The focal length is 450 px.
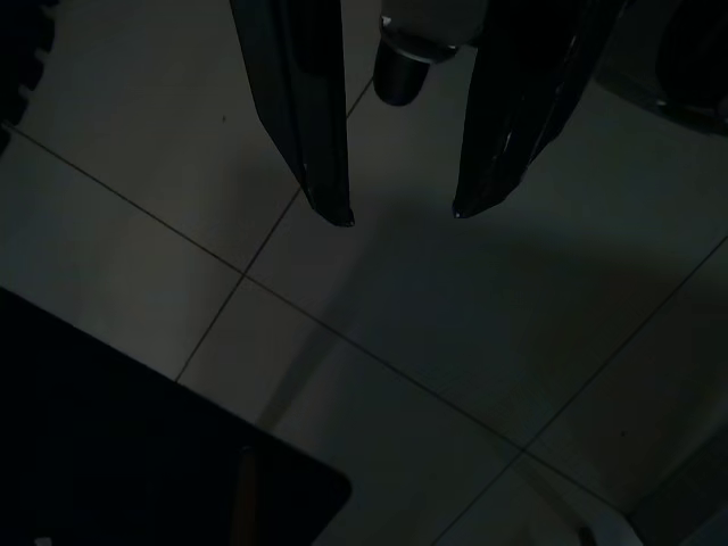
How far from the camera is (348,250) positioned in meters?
0.730

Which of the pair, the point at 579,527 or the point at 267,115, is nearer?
the point at 267,115

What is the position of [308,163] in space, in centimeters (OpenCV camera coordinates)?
(-1.0, -2.1, 8.5)

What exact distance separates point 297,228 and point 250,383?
29.2cm

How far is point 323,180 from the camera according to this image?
89 mm

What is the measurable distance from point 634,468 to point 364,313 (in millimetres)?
623

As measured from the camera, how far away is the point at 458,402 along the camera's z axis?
809mm

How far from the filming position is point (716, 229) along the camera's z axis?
0.729 metres

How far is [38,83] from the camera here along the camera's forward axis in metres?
0.685

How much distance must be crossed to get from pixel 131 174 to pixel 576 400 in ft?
2.795

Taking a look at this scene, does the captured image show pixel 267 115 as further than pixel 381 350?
No

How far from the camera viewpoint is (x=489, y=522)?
892 millimetres

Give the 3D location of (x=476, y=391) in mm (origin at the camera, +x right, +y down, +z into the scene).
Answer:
(207, 204, 804)

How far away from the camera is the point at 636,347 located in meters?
0.798

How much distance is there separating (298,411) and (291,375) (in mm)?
72

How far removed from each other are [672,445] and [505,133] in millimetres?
1035

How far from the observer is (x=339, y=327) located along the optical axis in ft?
2.518

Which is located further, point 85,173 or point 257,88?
point 85,173

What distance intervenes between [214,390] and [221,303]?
0.166 meters

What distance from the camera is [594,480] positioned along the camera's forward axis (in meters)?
0.875

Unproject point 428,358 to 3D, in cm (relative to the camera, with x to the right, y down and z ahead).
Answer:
(11.8, 14.1, 78.4)
